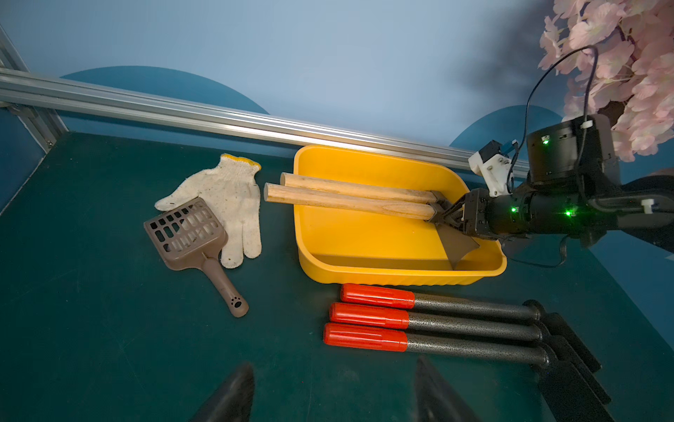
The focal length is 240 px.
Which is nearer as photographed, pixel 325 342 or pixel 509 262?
pixel 325 342

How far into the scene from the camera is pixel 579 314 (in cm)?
44.9

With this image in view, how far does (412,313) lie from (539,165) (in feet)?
0.763

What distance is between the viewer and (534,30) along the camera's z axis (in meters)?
0.421

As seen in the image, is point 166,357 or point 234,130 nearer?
point 166,357

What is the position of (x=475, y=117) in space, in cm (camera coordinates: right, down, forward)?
(29.2, -18.2, 51.9)

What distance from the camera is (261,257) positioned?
0.346 m

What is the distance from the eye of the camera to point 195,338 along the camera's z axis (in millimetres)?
264

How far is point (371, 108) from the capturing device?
18.71 inches

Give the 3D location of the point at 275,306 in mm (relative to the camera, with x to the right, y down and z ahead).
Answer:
(-83, 121, 309)

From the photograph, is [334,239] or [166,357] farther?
[334,239]

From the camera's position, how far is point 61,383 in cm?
21.3

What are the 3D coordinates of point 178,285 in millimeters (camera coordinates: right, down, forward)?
(-204, 90, 294)

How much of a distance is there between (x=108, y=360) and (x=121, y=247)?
13.3 centimetres

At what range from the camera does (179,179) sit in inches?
15.50

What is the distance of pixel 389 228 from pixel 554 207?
0.231 meters

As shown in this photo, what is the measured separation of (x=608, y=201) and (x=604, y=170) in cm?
2.9

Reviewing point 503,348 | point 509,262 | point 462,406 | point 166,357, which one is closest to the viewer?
point 462,406

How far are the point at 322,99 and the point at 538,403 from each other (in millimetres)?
563

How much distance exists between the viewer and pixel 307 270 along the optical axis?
1.054 ft

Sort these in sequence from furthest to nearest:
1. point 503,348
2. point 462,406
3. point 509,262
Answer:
point 509,262 → point 503,348 → point 462,406

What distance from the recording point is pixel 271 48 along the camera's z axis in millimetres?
383

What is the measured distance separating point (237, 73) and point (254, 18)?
0.257 feet
